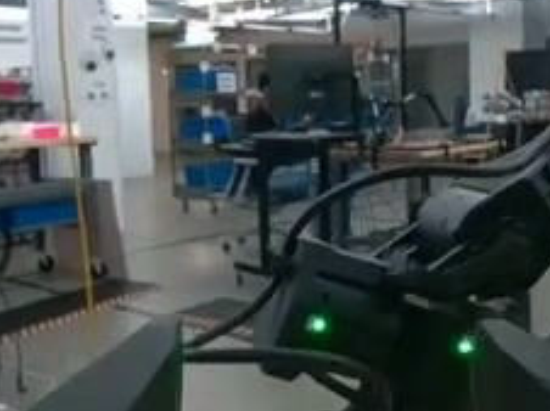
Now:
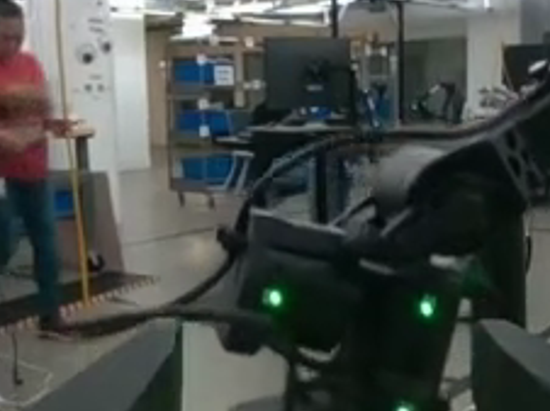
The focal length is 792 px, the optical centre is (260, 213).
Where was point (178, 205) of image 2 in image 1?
[182, 212]
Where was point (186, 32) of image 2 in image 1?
[188, 40]
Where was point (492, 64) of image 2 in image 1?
[495, 70]
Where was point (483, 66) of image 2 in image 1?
[485, 72]
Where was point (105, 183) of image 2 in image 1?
[109, 191]
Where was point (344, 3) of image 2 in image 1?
[346, 10]
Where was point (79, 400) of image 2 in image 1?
on the gripper
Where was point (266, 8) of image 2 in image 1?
[268, 15]
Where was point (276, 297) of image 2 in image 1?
moved
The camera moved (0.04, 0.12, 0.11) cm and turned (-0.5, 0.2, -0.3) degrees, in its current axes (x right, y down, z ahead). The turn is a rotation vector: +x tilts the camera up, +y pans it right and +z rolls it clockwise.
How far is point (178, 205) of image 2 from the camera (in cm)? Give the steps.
In image 1: (182, 212)
Lens distortion: small
Corrected for the turn = (182, 212) rotated by (0.5, -0.2, 0.3) degrees = (179, 205)
Shift in x = 179 - 178 = 1 px, too small to triangulate
Estimated depth ~ 581.5 cm
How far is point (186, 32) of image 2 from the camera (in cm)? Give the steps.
In image 1: (188, 40)
Lens distortion: small
Corrected for the turn = (188, 40) rotated by (0.5, -0.2, 0.3) degrees = (186, 32)
Shift in x = 186 - 186 = 0 px, too small to triangulate
Estimated depth ~ 576.4 cm
